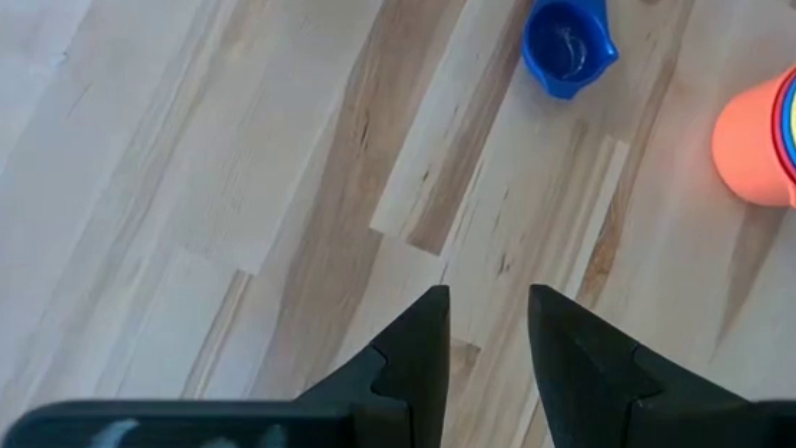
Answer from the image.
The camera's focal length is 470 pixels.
[request] what's the side-to-side gap from the fingers to the orange cup near (750, 168)
Answer in centimetres. Roughly is fine. Format: JSON Positive means right.
[reply] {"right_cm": 17}
